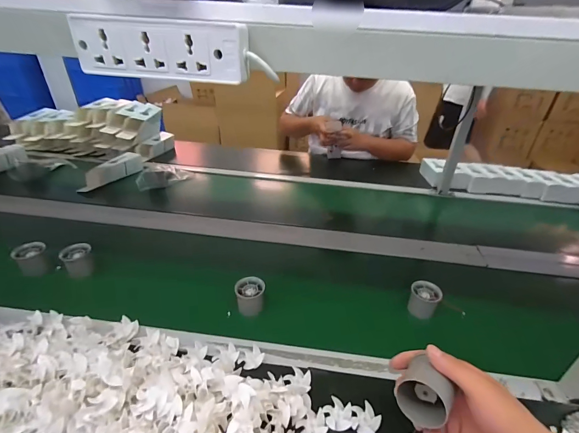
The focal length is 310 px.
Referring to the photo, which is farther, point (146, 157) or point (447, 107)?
point (447, 107)

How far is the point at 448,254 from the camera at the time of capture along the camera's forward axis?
30.66 inches

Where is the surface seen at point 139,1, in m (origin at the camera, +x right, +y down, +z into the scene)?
(-0.149, -0.215, 0.316)

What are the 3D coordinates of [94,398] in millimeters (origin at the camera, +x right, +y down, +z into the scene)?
(-249, 235, 399)

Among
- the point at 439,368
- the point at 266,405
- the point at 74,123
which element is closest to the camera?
the point at 439,368

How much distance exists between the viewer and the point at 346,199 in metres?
1.26

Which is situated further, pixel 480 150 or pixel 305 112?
pixel 480 150

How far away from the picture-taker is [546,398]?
1.506 ft

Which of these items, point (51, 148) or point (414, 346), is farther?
point (51, 148)

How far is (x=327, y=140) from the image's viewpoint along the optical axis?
1203 millimetres

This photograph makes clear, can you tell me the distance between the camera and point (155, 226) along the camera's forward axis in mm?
815

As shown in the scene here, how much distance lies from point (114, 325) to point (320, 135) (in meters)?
0.95

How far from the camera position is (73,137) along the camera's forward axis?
119.1cm

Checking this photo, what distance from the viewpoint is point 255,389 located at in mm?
426

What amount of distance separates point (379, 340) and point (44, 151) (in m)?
1.36

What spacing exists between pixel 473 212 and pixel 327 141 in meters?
0.61

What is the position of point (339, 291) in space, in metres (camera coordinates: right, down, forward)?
(0.124, 0.184, 0.739)

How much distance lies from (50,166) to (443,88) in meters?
2.05

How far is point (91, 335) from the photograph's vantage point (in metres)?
0.53

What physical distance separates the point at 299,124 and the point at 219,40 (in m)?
1.02

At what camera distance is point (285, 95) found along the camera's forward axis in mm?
2673

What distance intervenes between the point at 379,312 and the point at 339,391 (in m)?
0.30

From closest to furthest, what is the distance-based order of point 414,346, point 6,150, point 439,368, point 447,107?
point 439,368
point 414,346
point 6,150
point 447,107
